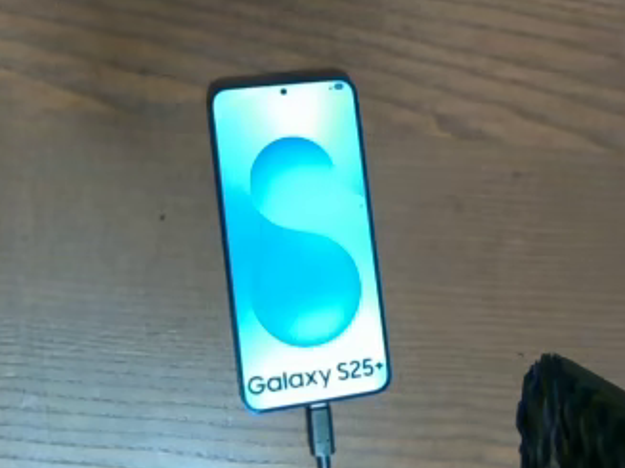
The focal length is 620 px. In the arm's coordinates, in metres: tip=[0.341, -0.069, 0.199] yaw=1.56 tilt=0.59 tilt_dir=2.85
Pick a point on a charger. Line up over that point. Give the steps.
Charger: at (323, 453)
Spot straight below the gripper: (157, 289)
Error right in the image ≈ 0.082 m
Error up in the image ≈ -0.078 m
Image right, in the arm's axes = (cos(yaw), sin(yaw)) = (cos(1.56), sin(1.56)) = (0.011, 1.000)
Image up, in the arm's axes = (-sin(yaw), cos(yaw)) = (-1.000, 0.011)
Move = error right * image right + error up * image up = 0.082 * (0.011, 1.000) + (-0.078) * (-1.000, 0.011) = (0.079, 0.081) m
New position = tip + move = (0.341, -0.069) + (0.079, 0.081) = (0.420, 0.012) m
Length of the move = sqrt(0.079^2 + 0.081^2) = 0.113 m
Already lined up (within 0.02 m)? 0.113 >= 0.02, so no
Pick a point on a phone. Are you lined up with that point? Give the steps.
Phone: at (299, 241)
Spot straight below the gripper: (157, 289)
Error right in the image ≈ 0.067 m
Error up in the image ≈ 0.024 m
Image right, in the arm's axes = (cos(yaw), sin(yaw)) = (cos(1.56), sin(1.56)) = (0.011, 1.000)
Image up, in the arm's axes = (-sin(yaw), cos(yaw)) = (-1.000, 0.011)
Move = error right * image right + error up * image up = 0.067 * (0.011, 1.000) + 0.024 * (-1.000, 0.011) = (-0.023, 0.067) m
New position = tip + move = (0.341, -0.069) + (-0.023, 0.067) = (0.318, -0.002) m
Length of the move = sqrt((-0.023)^2 + 0.067^2) = 0.071 m
Lined up (within 0.02 m)? 0.071 >= 0.02, so no
